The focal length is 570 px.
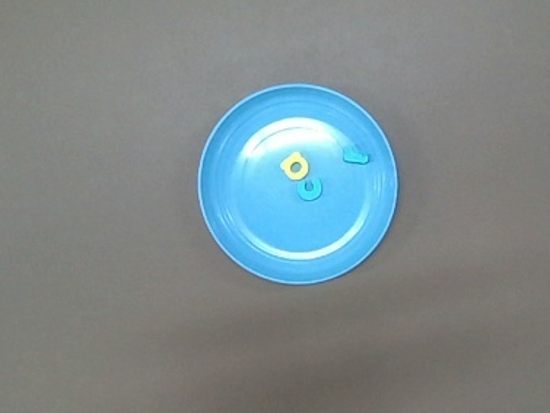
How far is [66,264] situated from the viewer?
610mm

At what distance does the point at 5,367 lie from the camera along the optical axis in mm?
623

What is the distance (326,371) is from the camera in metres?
0.60

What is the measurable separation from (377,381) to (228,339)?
16.8 centimetres

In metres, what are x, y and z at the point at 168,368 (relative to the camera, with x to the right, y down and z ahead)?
(-0.114, 0.176, 0.611)

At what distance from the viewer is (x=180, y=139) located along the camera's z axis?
0.59 metres

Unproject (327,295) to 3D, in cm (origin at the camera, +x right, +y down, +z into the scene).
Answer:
(5.6, 9.5, 59.3)

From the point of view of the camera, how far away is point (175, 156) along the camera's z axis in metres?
0.59

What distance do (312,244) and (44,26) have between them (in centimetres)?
34.0

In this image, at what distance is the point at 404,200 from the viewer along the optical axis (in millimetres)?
581

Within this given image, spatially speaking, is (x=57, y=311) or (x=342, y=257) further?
(x=57, y=311)

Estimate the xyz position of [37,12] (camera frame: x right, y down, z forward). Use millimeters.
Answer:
(-231, -188, 594)

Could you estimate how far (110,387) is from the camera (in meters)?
0.62

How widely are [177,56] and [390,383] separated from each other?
406 millimetres

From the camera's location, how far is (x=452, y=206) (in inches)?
22.73

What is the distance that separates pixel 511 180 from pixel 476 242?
0.243ft

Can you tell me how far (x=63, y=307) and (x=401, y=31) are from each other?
45.1cm

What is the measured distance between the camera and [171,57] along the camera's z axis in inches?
23.12

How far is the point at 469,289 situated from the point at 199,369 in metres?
0.30
